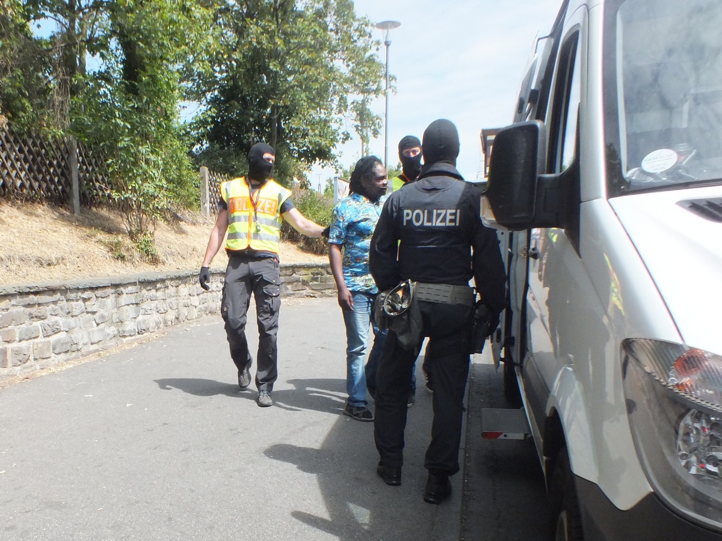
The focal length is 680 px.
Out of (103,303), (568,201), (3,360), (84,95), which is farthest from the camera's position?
(84,95)

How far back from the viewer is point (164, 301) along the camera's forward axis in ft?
28.1

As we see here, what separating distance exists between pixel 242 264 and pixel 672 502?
13.6 ft

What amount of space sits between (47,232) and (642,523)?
981 centimetres

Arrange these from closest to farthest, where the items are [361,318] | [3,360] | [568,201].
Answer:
[568,201] < [361,318] < [3,360]

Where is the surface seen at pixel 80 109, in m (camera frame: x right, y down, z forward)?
(-4.19, -2.41, 10.18)

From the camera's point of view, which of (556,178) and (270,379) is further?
(270,379)

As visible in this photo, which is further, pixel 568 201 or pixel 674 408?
pixel 568 201

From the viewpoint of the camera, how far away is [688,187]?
2018 mm

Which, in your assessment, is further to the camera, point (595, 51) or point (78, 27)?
point (78, 27)

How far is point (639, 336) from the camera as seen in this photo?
1.59 m

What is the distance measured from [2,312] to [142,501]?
307 centimetres

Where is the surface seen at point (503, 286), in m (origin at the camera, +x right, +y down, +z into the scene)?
(0.71, 0.08, 3.41)

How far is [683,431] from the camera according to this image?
148cm

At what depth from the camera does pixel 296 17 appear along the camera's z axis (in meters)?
20.1

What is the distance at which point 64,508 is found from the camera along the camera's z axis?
3342 mm

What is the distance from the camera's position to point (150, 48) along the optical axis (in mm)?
10312

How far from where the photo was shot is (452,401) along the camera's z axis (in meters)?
3.41

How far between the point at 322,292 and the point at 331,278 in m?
0.33

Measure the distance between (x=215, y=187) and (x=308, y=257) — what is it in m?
2.92

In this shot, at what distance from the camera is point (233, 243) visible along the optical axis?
5.27m

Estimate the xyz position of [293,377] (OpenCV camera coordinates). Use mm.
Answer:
(-628, 990, 6328)

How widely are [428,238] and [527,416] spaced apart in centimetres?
99
